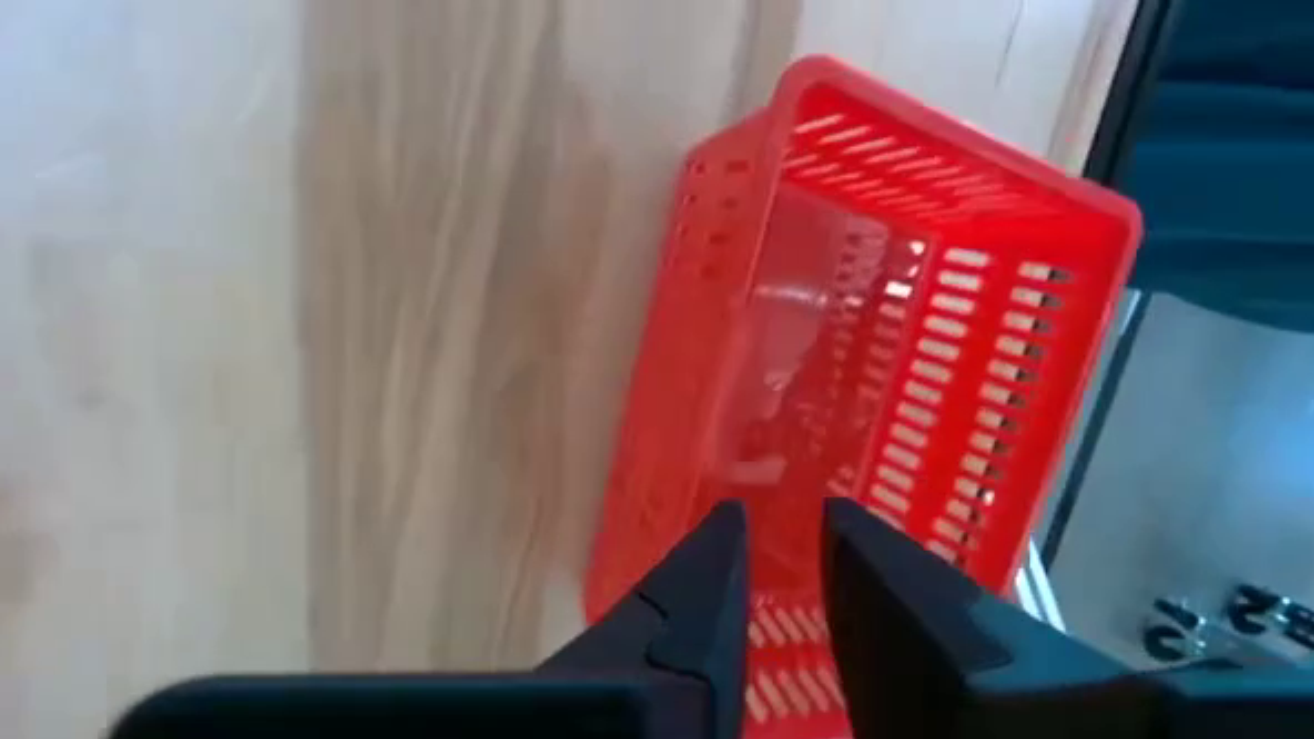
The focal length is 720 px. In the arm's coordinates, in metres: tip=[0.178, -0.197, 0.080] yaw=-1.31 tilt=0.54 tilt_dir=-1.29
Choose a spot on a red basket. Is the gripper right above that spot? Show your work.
Red basket: at (895, 265)
Where the gripper would land: (672, 450)
Gap right in the picture ≈ 0.099 m
Gap up in the picture ≈ 0.022 m
Picture right, in the arm's axes = (cos(yaw), sin(yaw)) = (cos(-1.31), sin(-1.31)) = (0.258, -0.966)
Picture up, in the arm's axes = (-sin(yaw), cos(yaw)) = (0.966, 0.258)
Move = gap right × picture right + gap up × picture up = 0.099 × (0.258, -0.966) + 0.022 × (0.966, 0.258) = (0.047, -0.090) m
Goal = tip + move = (0.178, -0.197) + (0.047, -0.090) = (0.225, -0.287) m
Length of the move = √(0.047² + (-0.090)²) = 0.102 m
Lined up (within 0.02 m)? 0.102 ≥ 0.02, so no
